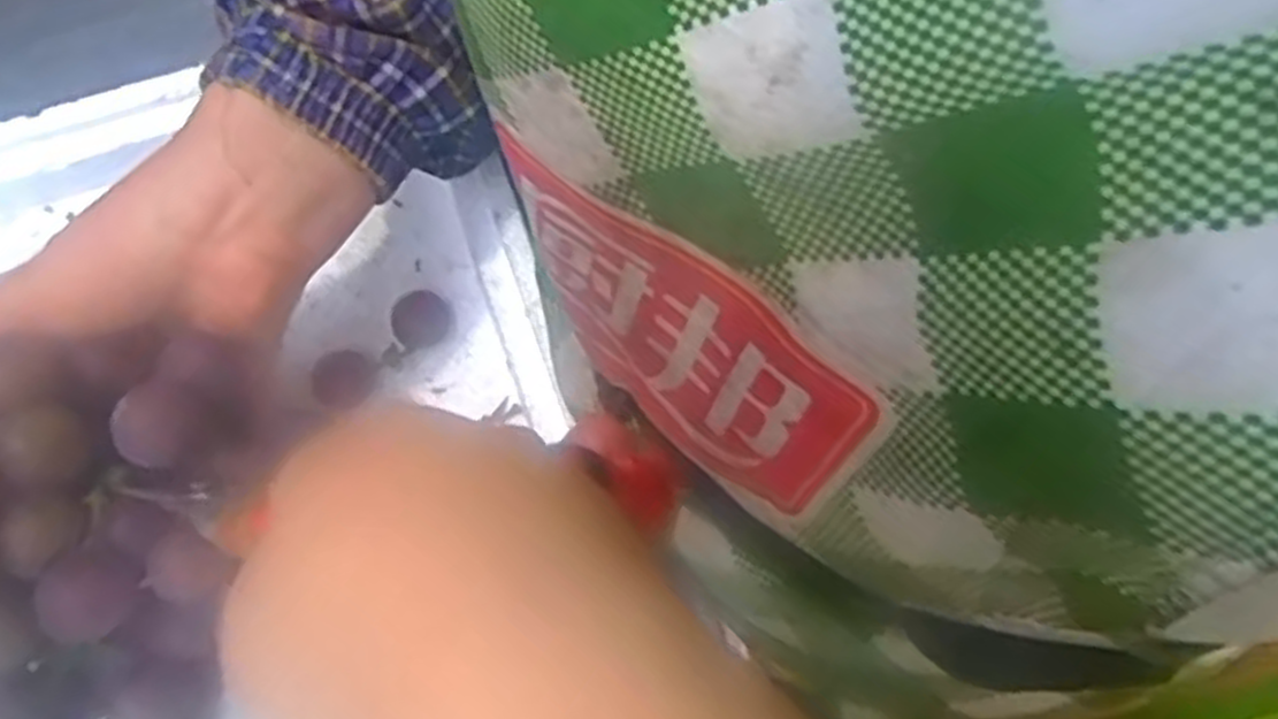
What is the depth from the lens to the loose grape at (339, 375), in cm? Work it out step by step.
Opposite edges: (310, 378), (377, 378)
Physical span parallel to the image plane ≈ 2.9 cm
Span in pixels = 377 - 310 = 67 px
Focal length ≈ 910 px
Distance from the camera = focal length · physical span / span in pixels = 910 · 2.9 / 67 = 39.4 cm
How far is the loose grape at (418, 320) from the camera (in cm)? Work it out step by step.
Opposite edges: (389, 320), (453, 320)
Physical span parallel to the image plane ≈ 2.8 cm
Span in pixels = 453 - 389 = 64 px
Distance from the camera = focal length · physical span / span in pixels = 910 · 2.8 / 64 = 39.8 cm
